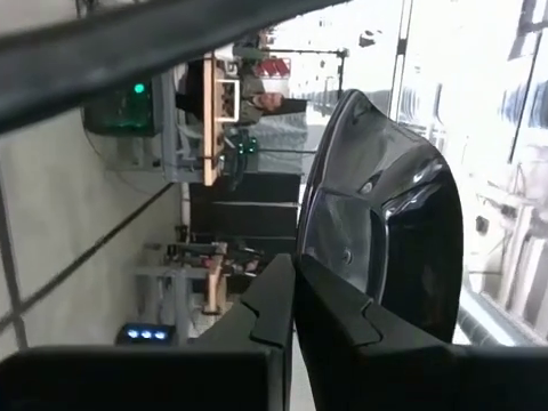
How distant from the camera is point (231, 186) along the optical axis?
11.512 ft

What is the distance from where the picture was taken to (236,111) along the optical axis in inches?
131.67

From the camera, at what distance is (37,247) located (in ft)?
6.891

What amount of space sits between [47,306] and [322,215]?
8.577 ft

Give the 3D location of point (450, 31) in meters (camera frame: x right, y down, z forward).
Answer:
(1.549, -1.531, 3.293)

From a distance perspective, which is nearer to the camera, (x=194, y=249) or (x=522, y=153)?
(x=522, y=153)

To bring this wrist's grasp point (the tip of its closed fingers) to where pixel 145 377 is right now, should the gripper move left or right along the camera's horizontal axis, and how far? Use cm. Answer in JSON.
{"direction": "left", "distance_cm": 1.9}

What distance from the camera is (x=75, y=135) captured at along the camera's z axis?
249.7 centimetres

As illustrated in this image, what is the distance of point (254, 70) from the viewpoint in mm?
3521

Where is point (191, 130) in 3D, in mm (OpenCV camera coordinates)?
(-723, -651, 3206)

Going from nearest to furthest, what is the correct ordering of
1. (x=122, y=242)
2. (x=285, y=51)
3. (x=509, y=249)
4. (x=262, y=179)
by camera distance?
(x=509, y=249), (x=122, y=242), (x=285, y=51), (x=262, y=179)

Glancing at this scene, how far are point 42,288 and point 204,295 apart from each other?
158.6cm

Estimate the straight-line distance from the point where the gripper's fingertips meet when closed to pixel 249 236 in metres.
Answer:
5.011

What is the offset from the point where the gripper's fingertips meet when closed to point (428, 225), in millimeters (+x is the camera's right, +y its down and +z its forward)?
(53, -12, 35)

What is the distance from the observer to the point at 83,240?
2.658 metres

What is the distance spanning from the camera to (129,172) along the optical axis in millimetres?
3395

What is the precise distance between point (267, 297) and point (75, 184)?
281.0 cm

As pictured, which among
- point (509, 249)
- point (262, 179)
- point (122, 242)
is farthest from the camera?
point (262, 179)

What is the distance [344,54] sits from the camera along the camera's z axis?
12.632ft

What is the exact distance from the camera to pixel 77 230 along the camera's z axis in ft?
8.398

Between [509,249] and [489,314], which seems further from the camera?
[509,249]

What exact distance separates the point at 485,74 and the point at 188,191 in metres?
3.644

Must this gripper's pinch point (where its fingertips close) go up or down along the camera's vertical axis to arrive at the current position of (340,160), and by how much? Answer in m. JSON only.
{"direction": "up", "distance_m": 0.035}

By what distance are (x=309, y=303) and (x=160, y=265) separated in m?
3.804

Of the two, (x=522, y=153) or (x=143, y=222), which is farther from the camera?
(x=143, y=222)

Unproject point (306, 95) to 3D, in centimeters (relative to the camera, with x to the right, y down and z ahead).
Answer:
(34.0, -116.4, 393.3)

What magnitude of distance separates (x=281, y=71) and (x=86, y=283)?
2.739 metres
